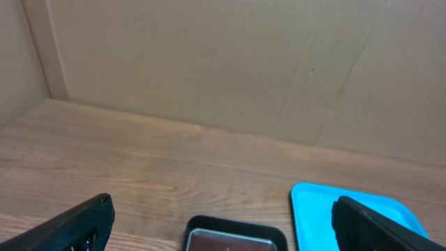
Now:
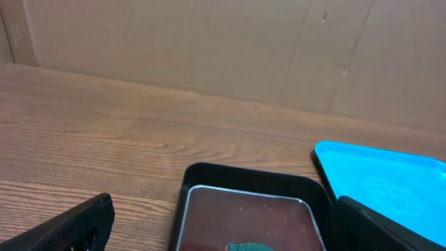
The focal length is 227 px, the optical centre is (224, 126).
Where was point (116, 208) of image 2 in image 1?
[140, 248]
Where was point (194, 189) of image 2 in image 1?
[193, 232]
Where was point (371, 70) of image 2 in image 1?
[353, 113]
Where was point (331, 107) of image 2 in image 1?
[317, 140]
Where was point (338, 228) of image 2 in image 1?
on the gripper
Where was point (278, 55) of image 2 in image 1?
[271, 100]
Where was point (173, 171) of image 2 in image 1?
[179, 214]
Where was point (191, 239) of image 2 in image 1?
out of view
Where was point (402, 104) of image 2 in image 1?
[381, 141]
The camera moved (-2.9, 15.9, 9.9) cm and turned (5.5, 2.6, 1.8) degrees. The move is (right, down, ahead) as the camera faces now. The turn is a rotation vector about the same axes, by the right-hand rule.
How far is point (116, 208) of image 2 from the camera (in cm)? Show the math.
Same point in image 1: (140, 248)
Lens distortion: small
Without the rotation = (140, 248) rotated by (-5.5, -2.6, -1.8) degrees = (127, 283)
Disparity in y = 283 - 208 = 75 px
Pixels from centre = 283 - 126 = 157 px
Depth = (focal length × move down - pixels from centre × move ahead) / disparity = (227 × 15.9 - 157 × 9.9) / 75 = (3609.3 - 1554.3) / 75 = 2055 / 75 = 27.4 cm
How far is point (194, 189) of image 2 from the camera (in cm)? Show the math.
Same point in image 1: (193, 232)
Lens distortion: small
Without the rotation = (193, 232) rotated by (-5.5, -2.6, -1.8) degrees = (184, 262)
Disparity in y = 262 - 189 = 73 px
Pixels from centre = 262 - 126 = 136 px
Depth = (focal length × move down - pixels from centre × move ahead) / disparity = (227 × 15.9 - 136 × 9.9) / 73 = (3609.3 - 1346.4) / 73 = 2262.9 / 73 = 31.0 cm
